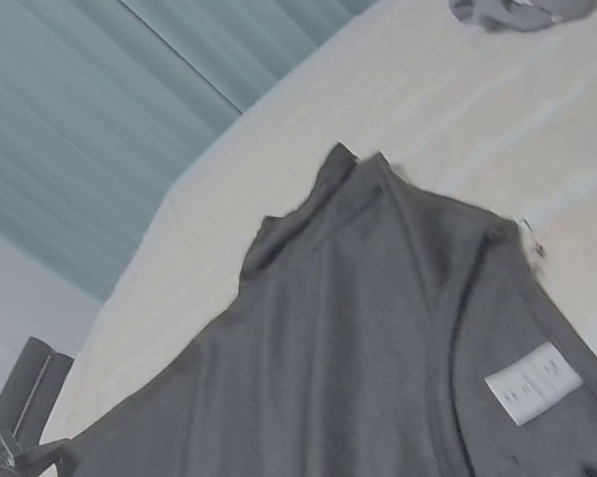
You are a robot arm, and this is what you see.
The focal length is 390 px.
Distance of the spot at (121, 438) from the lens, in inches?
15.1 inches
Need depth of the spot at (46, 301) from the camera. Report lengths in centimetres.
240.4 centimetres
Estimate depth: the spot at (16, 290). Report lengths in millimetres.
2240 millimetres
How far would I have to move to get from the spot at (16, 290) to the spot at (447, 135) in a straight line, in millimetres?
2766 millimetres
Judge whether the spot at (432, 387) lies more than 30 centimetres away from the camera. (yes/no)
no
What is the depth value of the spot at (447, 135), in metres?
0.294 metres
